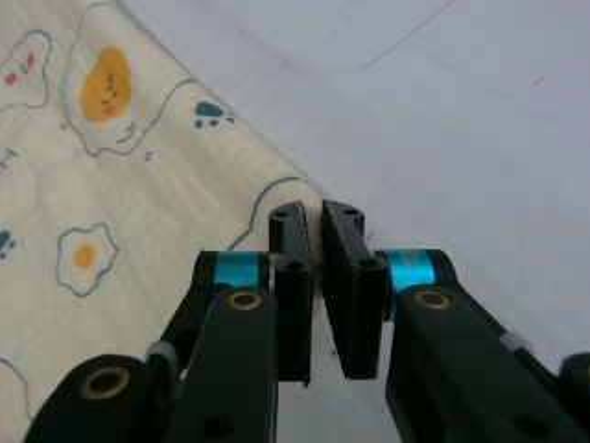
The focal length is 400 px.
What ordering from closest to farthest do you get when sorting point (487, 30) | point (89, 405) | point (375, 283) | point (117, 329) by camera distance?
point (89, 405), point (375, 283), point (117, 329), point (487, 30)

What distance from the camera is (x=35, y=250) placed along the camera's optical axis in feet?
0.584

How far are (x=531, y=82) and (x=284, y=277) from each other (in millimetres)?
134

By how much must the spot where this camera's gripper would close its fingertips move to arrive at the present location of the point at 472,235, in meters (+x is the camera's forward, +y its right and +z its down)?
(0.018, 0.055, -0.002)

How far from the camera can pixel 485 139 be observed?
0.479ft

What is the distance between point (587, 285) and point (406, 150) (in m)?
0.069

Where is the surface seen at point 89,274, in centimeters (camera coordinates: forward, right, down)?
(16.5, -8.8, 2.2)

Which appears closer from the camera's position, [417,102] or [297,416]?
[297,416]

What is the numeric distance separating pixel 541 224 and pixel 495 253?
0.017 m

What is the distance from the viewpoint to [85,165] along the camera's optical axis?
194 millimetres

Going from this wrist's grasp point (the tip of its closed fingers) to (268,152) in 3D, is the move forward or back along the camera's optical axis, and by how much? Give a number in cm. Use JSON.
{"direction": "forward", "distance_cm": 3.8}

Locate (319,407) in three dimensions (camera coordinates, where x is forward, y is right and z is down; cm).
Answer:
(11.7, 0.7, 5.4)

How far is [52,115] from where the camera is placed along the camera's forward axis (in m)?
0.216

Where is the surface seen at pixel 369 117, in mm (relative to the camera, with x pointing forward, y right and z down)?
(161, 29, -41)

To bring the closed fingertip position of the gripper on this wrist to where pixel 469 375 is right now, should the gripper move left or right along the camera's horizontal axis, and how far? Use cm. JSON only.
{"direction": "right", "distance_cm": 2.1}

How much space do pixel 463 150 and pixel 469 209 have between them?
24 millimetres

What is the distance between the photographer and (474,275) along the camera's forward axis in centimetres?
12.5

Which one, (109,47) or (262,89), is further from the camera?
(109,47)

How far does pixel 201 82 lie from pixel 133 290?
0.337 ft

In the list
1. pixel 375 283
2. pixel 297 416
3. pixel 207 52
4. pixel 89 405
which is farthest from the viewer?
pixel 207 52

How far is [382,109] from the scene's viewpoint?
16.1cm

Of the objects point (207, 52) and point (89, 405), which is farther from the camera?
point (207, 52)

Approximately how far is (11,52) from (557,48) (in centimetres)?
30.0

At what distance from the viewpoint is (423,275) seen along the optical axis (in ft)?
0.268

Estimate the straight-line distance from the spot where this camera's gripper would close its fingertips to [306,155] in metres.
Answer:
0.056

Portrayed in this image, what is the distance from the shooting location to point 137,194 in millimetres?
175

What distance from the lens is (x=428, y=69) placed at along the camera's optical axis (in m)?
0.166
